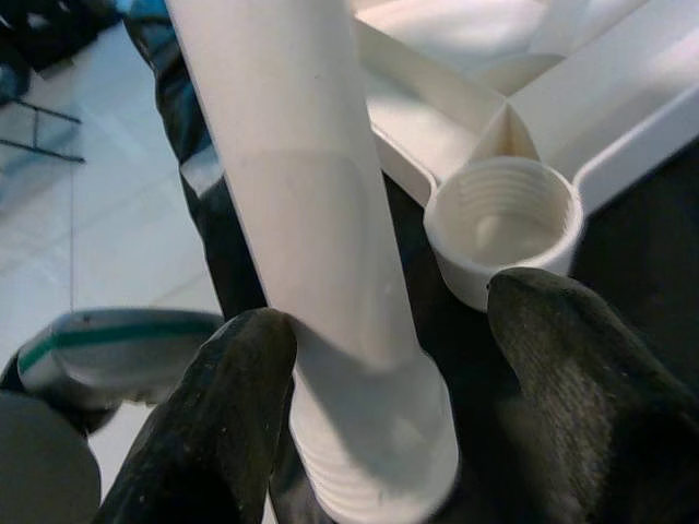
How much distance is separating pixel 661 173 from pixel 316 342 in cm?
17.4

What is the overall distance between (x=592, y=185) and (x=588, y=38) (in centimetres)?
11.5

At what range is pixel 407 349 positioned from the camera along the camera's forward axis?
0.11 m

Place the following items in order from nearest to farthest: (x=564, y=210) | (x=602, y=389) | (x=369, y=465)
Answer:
1. (x=602, y=389)
2. (x=369, y=465)
3. (x=564, y=210)

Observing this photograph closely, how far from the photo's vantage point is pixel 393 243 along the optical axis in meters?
0.10

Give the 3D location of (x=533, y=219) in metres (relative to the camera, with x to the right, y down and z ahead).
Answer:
(0.074, -0.015, 0.179)

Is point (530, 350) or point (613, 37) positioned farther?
point (613, 37)

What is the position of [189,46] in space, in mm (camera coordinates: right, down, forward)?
(-30, -39, 82)

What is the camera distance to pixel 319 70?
0.258 feet

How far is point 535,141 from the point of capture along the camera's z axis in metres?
0.19

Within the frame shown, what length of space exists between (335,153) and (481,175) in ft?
0.39

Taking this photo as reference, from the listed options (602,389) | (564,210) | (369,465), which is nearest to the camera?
(602,389)

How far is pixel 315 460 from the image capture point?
0.405ft

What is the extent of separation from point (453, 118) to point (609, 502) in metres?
0.19

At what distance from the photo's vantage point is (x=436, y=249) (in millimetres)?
164

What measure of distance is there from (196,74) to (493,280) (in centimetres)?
7.4

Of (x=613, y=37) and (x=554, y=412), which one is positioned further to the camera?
(x=613, y=37)

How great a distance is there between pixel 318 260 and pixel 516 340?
0.04m

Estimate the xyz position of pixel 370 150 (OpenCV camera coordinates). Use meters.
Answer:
(0.004, -0.022, 0.090)

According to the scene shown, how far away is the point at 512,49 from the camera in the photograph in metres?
0.27

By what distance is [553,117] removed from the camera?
19.9cm

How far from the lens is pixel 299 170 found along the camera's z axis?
0.273 feet

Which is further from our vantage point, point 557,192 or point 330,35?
point 557,192
